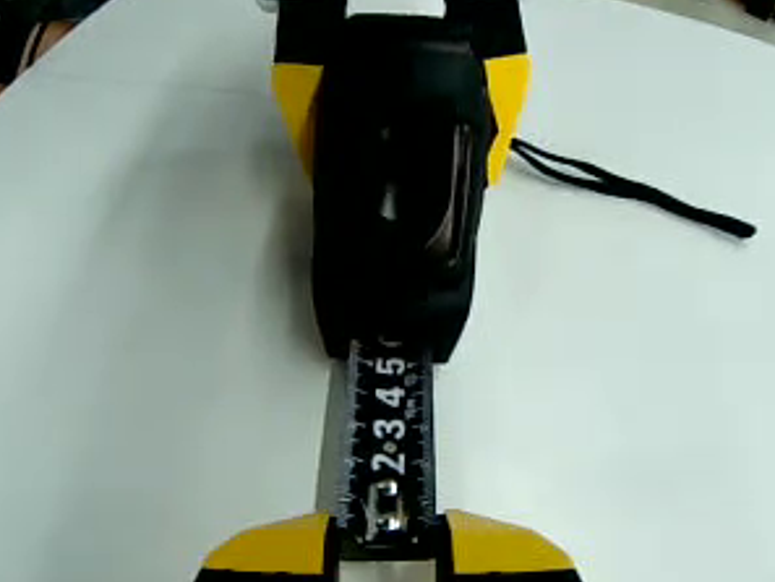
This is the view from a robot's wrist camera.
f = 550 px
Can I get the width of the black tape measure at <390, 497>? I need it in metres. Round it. About 0.02 metres.
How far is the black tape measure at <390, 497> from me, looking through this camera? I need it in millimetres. About 121 millimetres.
